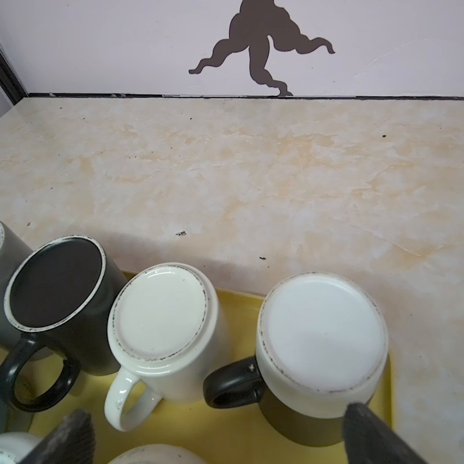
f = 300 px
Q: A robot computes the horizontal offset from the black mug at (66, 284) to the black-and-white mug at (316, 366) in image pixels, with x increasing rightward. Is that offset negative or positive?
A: positive
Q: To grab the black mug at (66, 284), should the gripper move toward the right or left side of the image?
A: left
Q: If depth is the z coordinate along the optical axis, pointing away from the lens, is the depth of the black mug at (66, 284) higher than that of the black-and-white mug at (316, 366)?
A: yes
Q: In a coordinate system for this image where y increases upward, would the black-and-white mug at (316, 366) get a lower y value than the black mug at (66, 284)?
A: yes
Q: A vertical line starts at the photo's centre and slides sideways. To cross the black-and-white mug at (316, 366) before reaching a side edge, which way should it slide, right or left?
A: right
